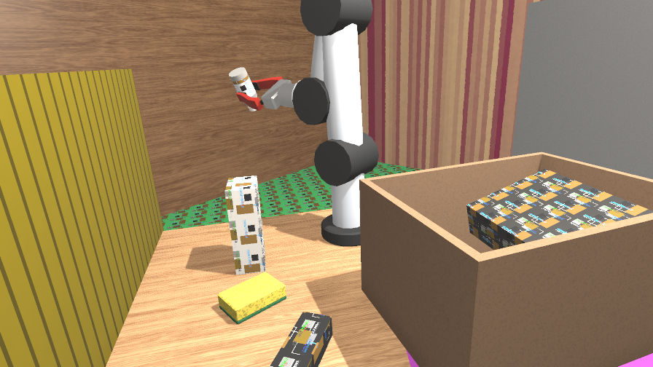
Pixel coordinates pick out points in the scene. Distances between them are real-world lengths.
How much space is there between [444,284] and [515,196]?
28.7 cm

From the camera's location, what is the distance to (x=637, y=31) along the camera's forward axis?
2.604 ft

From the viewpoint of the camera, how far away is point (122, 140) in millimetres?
764

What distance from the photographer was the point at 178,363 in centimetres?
55.8

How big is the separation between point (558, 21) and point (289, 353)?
1036 mm

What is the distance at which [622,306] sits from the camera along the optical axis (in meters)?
0.477

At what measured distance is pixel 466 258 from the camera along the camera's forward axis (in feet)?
1.290

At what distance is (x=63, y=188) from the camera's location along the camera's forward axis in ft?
1.622

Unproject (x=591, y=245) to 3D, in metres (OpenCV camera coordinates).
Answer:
(0.298, 0.070, 0.423)

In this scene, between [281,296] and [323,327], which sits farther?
[281,296]

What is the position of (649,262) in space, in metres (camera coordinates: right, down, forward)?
(0.402, 0.098, 0.469)

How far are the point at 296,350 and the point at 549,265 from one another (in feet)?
1.110

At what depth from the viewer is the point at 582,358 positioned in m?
0.482

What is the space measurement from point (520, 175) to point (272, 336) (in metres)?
0.555

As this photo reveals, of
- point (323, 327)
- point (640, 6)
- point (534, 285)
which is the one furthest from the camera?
point (640, 6)

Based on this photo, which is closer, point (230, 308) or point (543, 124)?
point (230, 308)

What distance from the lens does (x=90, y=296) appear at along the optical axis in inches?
21.09
